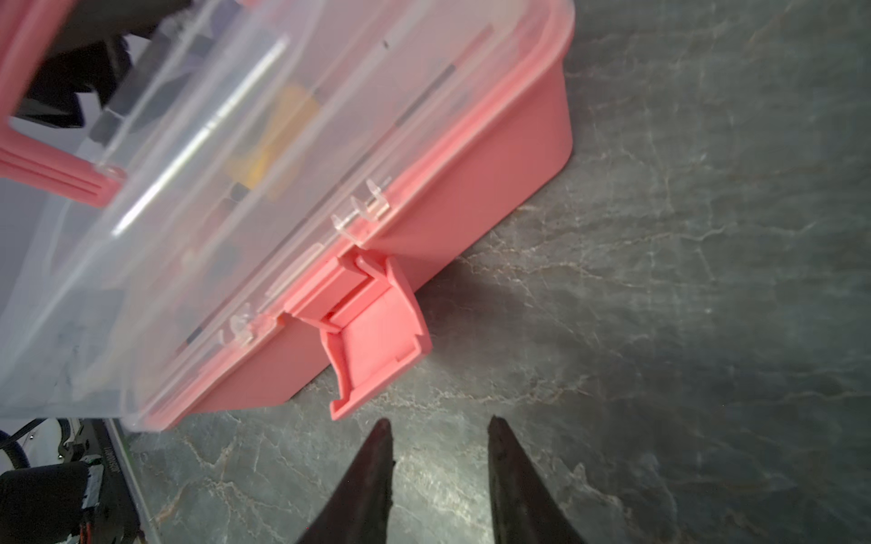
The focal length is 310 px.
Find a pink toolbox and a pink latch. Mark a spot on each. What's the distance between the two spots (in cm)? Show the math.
Pink toolbox: pixel (355, 129), depth ≈ 8.9 cm
Pink latch: pixel (358, 301), depth ≈ 13.2 cm
Gap across the image ≈ 5.2 cm
Depth gap = 13.2 - 8.9 = 4.3 cm
Distance = sqrt(gap across the image^2 + depth gap^2) = sqrt(5.2^2 + 4.3^2) = 6.7 cm
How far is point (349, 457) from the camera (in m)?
0.18
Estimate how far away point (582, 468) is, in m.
0.12
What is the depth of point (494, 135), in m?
0.10
